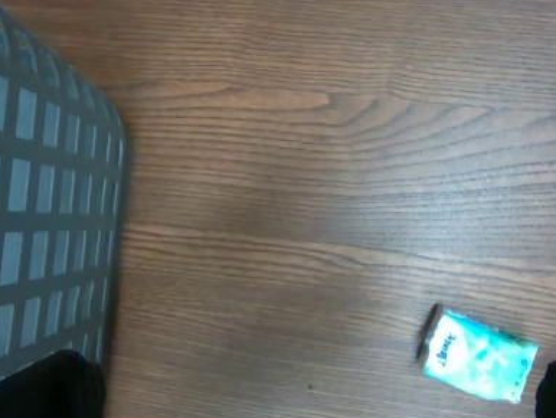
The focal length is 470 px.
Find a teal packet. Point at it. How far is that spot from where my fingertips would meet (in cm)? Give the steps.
Where the fingertips would meet: at (311, 380), depth: about 9.5 cm
Teal packet: at (478, 358), depth: about 34.3 cm
Ahead = object depth - fingertip depth = 34.3 - 9.5 = 24.8 cm
Right of the fingertips: about 12.0 cm
Down from the fingertips: about 7.1 cm
Distance = sqrt(ahead^2 + right^2 + down^2) = sqrt(24.8^2 + 12.0^2 + 7.1^2) = 28.5 cm
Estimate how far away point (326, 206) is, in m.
0.383
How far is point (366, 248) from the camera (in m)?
0.380
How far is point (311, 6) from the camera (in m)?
0.391
